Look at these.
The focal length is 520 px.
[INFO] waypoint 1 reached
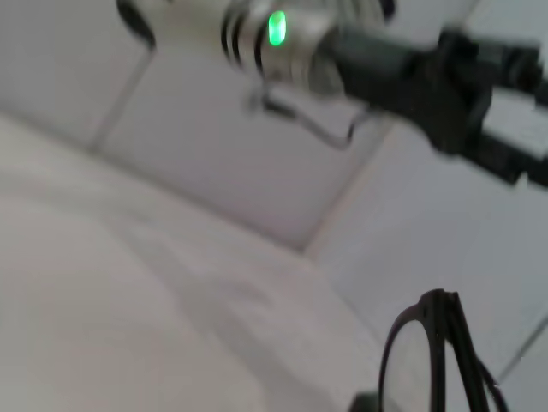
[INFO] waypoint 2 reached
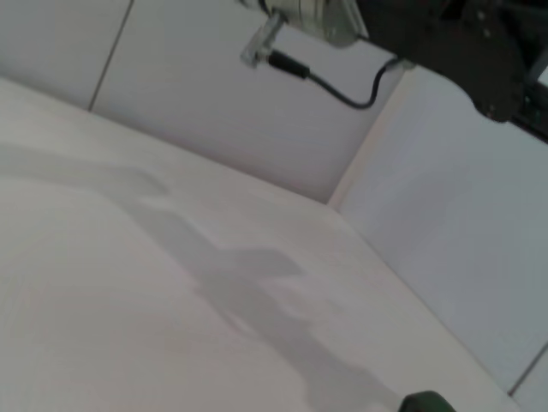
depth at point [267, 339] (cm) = 31.4
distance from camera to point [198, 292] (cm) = 32.0
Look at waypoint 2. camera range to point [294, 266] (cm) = 43.5
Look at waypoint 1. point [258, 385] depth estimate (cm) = 39.5
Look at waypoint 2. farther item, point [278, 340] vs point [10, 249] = point [278, 340]
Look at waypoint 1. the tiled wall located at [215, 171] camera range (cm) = 68.8
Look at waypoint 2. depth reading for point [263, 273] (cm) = 39.3
